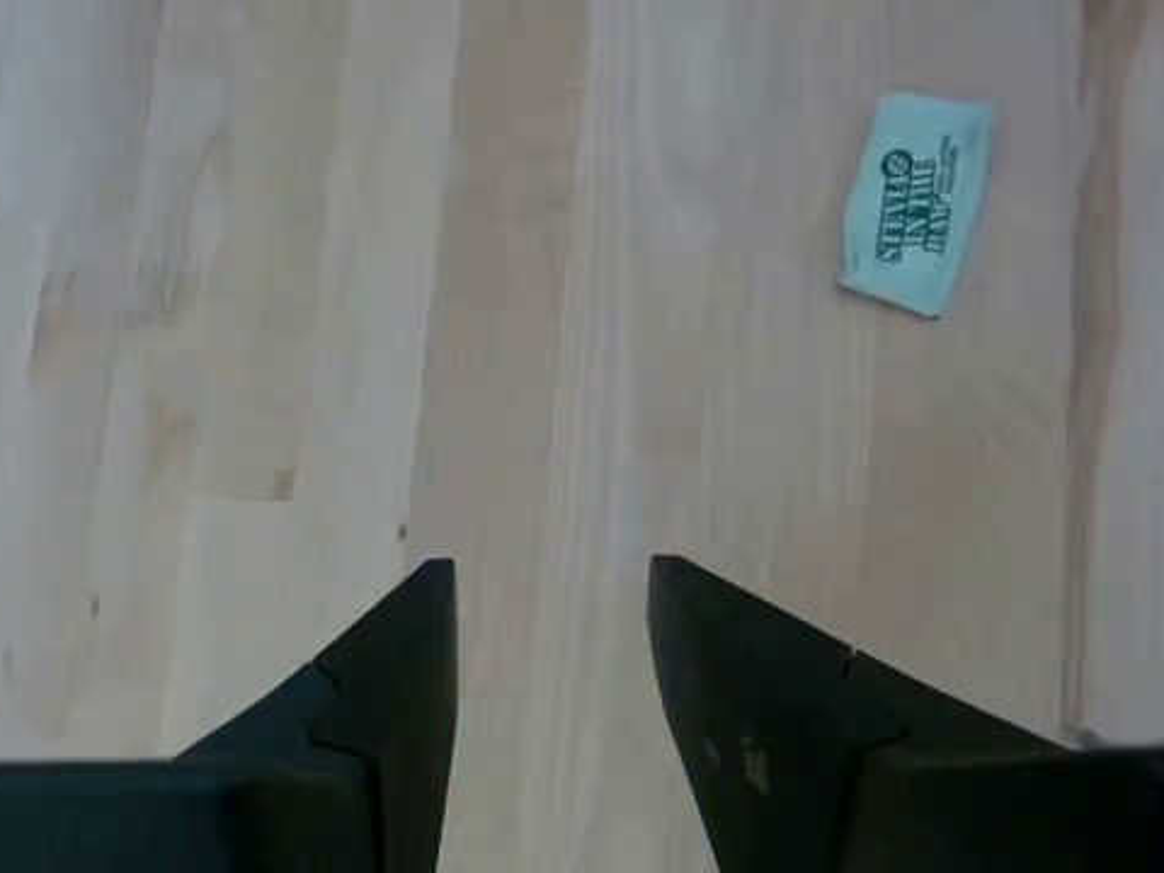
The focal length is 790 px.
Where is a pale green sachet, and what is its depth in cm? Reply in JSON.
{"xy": [913, 207], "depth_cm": 22.0}
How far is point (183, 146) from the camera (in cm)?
32.1
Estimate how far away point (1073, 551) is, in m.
0.200
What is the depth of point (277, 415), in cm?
29.0
